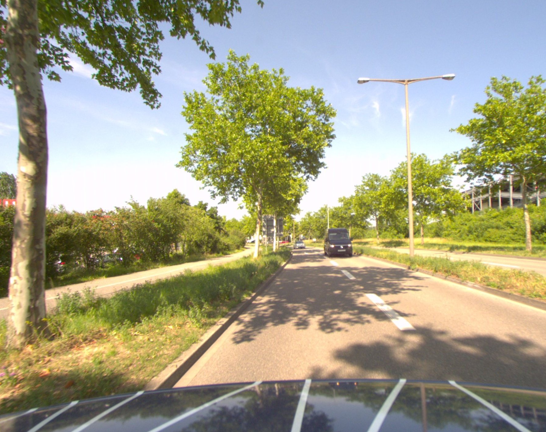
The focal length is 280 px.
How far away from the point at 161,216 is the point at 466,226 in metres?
53.5

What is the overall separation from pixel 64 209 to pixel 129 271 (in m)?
4.18

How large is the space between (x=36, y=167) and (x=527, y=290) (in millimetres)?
9350

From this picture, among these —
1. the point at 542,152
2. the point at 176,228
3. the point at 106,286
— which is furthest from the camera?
the point at 176,228

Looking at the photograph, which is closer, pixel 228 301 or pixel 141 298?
pixel 228 301

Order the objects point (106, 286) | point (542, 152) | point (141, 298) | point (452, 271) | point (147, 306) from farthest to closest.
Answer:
point (542, 152) > point (106, 286) > point (452, 271) > point (141, 298) > point (147, 306)

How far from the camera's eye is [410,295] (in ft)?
23.7

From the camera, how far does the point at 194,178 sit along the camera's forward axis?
17.7 meters

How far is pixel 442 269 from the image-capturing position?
30.5 feet

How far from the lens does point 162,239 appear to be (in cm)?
2177

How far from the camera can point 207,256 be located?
91.4 ft

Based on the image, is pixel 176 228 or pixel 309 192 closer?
pixel 176 228

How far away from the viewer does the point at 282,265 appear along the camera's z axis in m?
16.3

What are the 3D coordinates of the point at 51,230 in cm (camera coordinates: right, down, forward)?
(-889, 65, 1273)

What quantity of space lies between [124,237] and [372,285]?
47.0 feet

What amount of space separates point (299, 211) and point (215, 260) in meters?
25.0

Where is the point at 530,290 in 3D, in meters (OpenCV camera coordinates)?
(5.96, 1.70, 5.62)

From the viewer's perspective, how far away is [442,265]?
9.70 metres

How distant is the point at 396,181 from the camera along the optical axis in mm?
31798

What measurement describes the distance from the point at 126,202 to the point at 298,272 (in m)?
14.0

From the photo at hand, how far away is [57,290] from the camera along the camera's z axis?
11429 millimetres

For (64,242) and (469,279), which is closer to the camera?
(469,279)

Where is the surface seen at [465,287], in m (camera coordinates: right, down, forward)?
(5.63, 2.05, 7.34)
